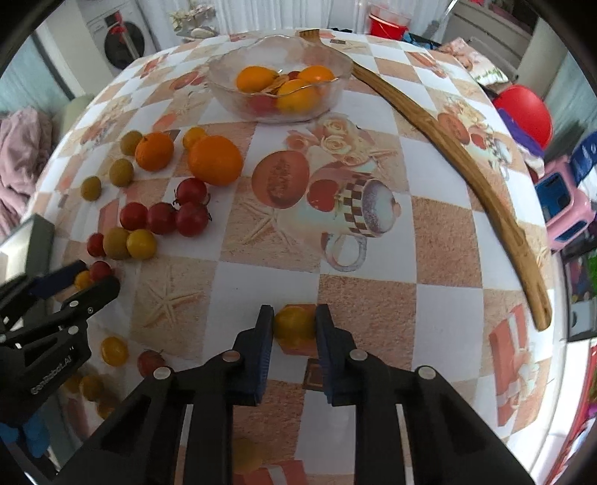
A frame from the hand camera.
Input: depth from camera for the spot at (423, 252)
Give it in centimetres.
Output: The spot at (423, 252) sits about 13.8 cm away.
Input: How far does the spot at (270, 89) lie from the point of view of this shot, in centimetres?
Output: The spot at (270, 89) sits about 16.5 cm away.
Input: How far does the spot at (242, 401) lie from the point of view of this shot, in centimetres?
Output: Looks like 6.6 cm.
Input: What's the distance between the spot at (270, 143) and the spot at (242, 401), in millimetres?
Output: Looks like 176 mm.
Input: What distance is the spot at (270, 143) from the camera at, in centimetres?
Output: Looks like 17.1 cm.
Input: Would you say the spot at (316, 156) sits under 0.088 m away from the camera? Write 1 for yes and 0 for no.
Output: 0
